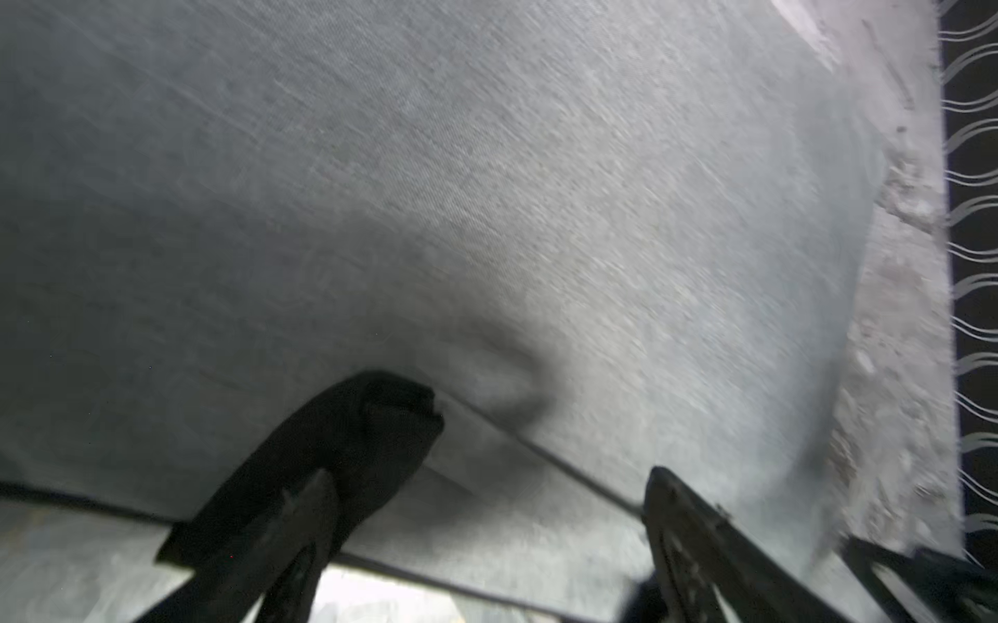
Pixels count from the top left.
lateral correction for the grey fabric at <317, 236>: left
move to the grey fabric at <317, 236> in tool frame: 0.059 m left, 0.053 m up and 0.051 m forward
